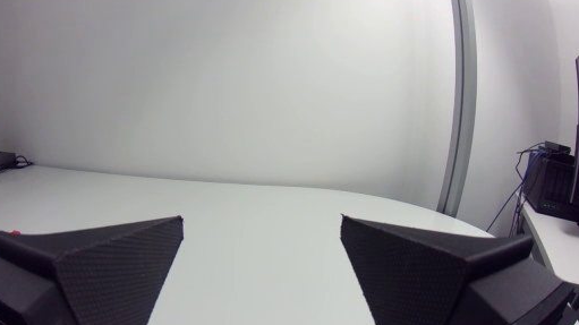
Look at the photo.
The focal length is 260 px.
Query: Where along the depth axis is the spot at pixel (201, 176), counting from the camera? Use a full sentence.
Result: From where the picture was taken, the spot at pixel (201, 176) is about 30.5 in away.
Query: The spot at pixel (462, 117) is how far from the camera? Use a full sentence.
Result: The spot at pixel (462, 117) is at a depth of 22.6 in.
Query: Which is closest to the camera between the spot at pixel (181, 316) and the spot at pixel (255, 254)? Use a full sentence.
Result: When the spot at pixel (181, 316) and the spot at pixel (255, 254) are compared by distance to the camera, the closer is the spot at pixel (181, 316).
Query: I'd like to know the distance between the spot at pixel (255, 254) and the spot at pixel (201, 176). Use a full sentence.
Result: In the real scene, the spot at pixel (255, 254) and the spot at pixel (201, 176) are separated by 17.2 in, point to point.
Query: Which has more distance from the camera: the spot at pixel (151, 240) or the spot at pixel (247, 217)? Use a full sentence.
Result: As for the spot at pixel (247, 217) and the spot at pixel (151, 240), the farther away is the spot at pixel (247, 217).
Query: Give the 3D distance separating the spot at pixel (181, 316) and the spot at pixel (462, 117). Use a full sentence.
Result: The spot at pixel (181, 316) and the spot at pixel (462, 117) are 29.2 in apart.
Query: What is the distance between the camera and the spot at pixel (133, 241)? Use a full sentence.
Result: In camera coordinates, the spot at pixel (133, 241) has a depth of 2.6 in.
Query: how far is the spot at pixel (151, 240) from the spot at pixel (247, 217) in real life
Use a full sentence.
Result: In the real scene, the spot at pixel (247, 217) and the spot at pixel (151, 240) are separated by 19.1 in, point to point.
